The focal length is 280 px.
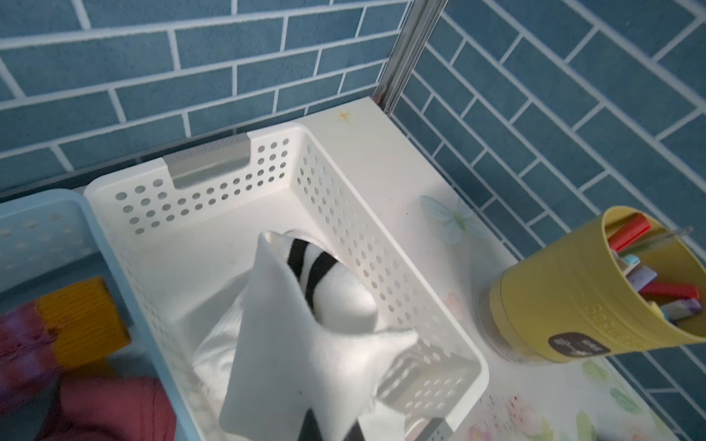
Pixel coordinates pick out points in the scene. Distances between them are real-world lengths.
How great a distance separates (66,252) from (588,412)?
0.571 m

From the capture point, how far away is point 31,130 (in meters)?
0.226

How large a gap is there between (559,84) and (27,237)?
0.557m

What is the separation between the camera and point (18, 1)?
7.02 inches

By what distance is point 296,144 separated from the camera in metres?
0.316

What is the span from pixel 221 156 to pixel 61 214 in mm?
126

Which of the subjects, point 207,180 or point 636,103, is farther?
point 636,103

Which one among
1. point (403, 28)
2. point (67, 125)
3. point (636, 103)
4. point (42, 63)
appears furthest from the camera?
point (403, 28)

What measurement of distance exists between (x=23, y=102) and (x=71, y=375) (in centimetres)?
20.6

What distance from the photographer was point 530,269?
0.314 m

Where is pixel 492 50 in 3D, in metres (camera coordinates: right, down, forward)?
(0.187, -0.215, 0.434)

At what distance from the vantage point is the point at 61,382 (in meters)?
0.178

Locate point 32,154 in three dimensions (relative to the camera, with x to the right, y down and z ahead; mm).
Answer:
(-292, -57, 237)

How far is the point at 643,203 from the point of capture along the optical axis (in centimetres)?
38.0

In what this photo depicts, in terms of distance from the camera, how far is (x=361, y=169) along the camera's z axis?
16.84 inches

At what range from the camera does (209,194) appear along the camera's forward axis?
28.3 centimetres

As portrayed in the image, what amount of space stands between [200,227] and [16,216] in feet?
0.443

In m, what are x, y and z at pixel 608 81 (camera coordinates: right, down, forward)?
(0.283, -0.143, 0.367)

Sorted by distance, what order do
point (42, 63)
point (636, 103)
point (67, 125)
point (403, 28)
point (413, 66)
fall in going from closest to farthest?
point (42, 63), point (67, 125), point (636, 103), point (403, 28), point (413, 66)

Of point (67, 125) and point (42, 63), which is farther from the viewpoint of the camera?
point (67, 125)

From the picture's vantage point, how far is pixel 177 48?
267mm

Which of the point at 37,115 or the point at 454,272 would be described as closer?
the point at 37,115

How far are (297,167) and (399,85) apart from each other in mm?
296
